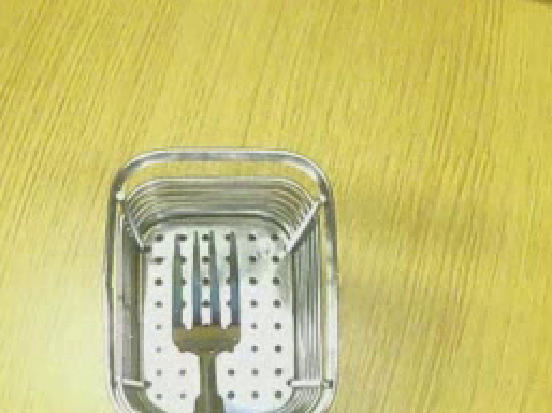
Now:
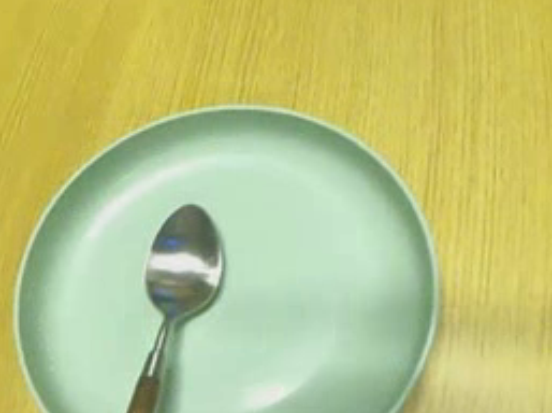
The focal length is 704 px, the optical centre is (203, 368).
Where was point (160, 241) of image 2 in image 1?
out of view
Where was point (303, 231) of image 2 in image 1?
out of view
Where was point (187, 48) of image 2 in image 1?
out of view
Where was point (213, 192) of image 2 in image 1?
out of view
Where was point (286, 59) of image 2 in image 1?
out of view
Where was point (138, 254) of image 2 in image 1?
out of view
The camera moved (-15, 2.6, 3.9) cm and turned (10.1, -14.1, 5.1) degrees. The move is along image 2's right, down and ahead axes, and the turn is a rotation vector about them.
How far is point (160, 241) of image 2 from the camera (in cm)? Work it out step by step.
Match in image 1: out of view, so can't triangulate
Estimated depth ≈ 35.3 cm
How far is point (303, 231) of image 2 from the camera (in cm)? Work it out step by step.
Match in image 1: out of view, so can't triangulate
Estimated depth ≈ 34.4 cm
